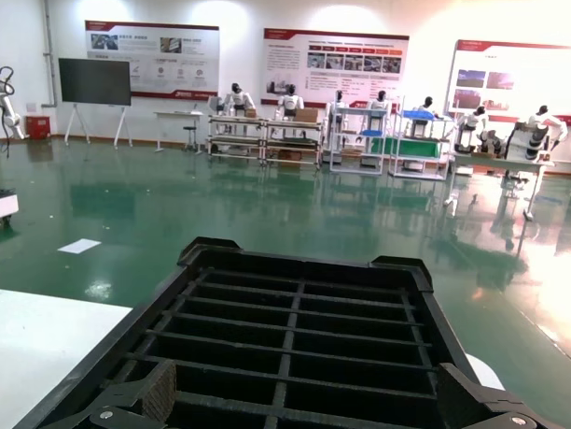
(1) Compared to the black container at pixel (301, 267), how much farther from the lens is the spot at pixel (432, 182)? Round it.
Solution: 5.1 m.
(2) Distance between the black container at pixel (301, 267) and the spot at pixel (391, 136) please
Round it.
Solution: 5.3 m.
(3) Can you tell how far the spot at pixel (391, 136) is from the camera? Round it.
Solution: 5.5 m.
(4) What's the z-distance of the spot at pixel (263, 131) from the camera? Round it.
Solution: 6.1 m.
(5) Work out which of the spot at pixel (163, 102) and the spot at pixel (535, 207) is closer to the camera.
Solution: The spot at pixel (535, 207).
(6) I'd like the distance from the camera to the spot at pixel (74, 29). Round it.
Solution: 6.4 m.
